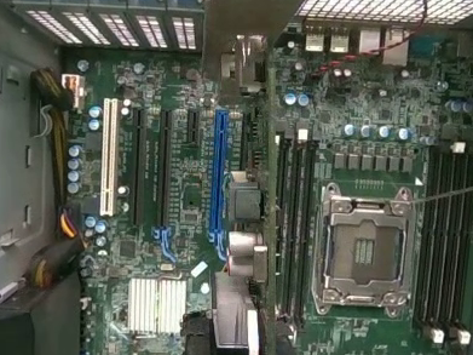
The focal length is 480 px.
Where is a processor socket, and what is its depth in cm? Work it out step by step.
Location: (363, 247)
Opposite edges: (359, 306), (366, 199)
Apparent size = √((366 - 359)² + (306 - 199)²) = 107 px
Real size ≈ 8.3 cm
Distance = focal length · real size / apparent size = 480 · 8.3 / 107 = 37.2 cm
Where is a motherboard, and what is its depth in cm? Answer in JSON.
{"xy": [380, 142], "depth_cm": 36.0}
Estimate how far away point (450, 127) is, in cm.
35.6
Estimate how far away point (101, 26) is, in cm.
28.6
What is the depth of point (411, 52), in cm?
35.0
